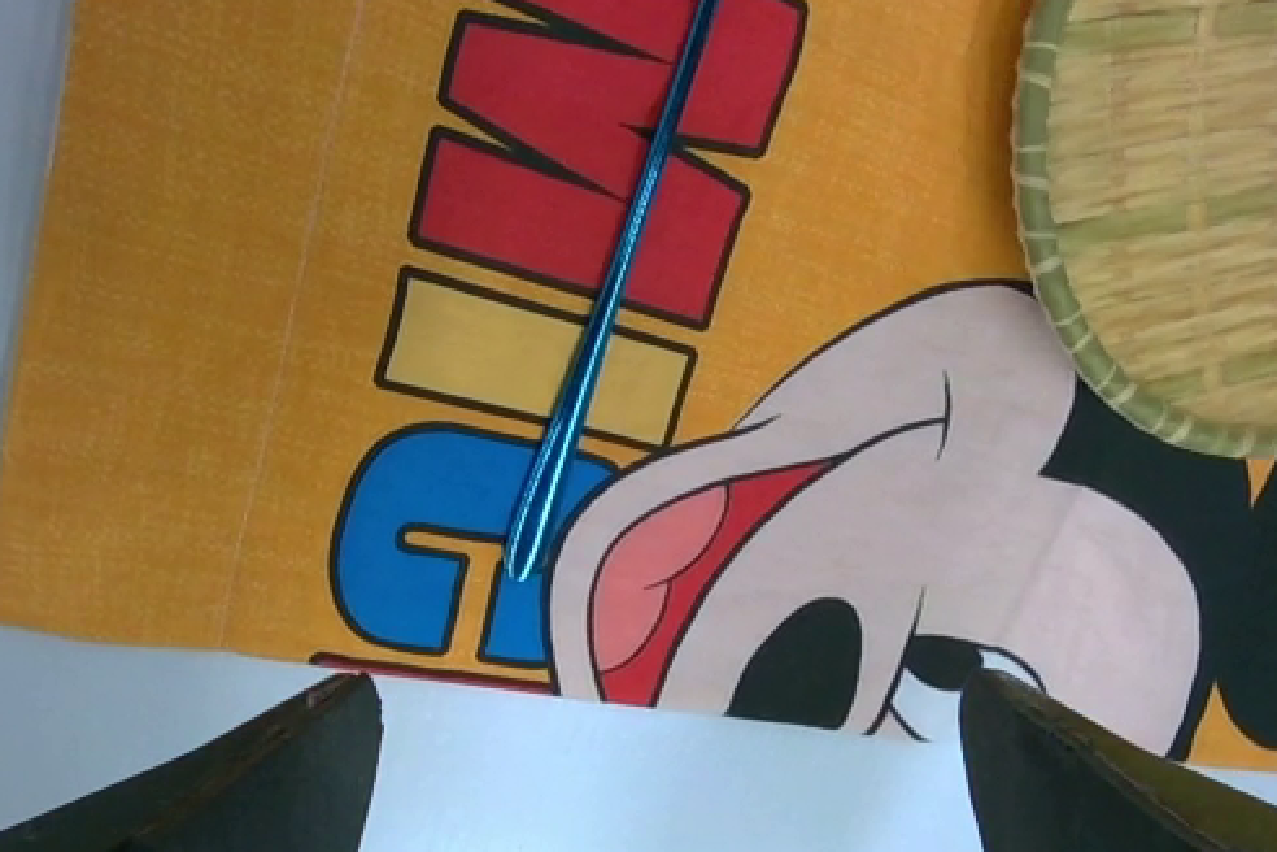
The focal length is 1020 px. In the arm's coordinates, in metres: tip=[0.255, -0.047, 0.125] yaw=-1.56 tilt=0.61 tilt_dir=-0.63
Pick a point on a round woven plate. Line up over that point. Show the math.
Round woven plate: at (1249, 110)
Going straight down, the gripper lands at: (492, 483)
Offset right in the picture ≈ 0.212 m
Offset up in the picture ≈ 0.083 m
Picture right, in the arm's axes = (cos(yaw), sin(yaw)) = (cos(-1.56), sin(-1.56)) = (0.011, -1.000)
Picture up, in the arm's axes = (-sin(yaw), cos(yaw)) = (1.000, 0.011)
Move = offset right · picture right + offset up · picture up = 0.212 · (0.011, -1.000) + 0.083 · (1.000, 0.011) = (0.085, -0.211) m
New position = tip + move = (0.255, -0.047) + (0.085, -0.211) = (0.340, -0.258) m
Length of the move = √(0.085² + (-0.211)²) = 0.227 m
Lined up before the move (within 0.02 m)? 0.227 ≥ 0.02, so no
